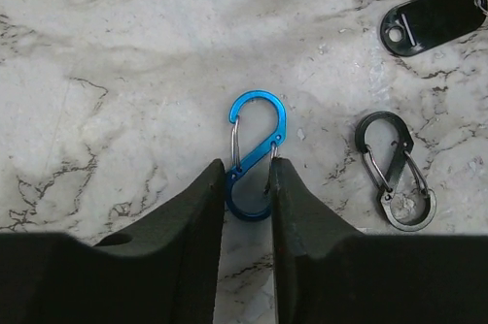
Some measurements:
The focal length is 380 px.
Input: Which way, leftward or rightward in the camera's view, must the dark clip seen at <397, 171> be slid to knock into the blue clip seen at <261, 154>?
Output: leftward
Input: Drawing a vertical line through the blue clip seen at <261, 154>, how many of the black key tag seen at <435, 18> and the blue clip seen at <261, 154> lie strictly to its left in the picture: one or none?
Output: none
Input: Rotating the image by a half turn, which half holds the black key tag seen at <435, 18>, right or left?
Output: left
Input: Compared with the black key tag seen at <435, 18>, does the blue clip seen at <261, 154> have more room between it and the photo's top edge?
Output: yes
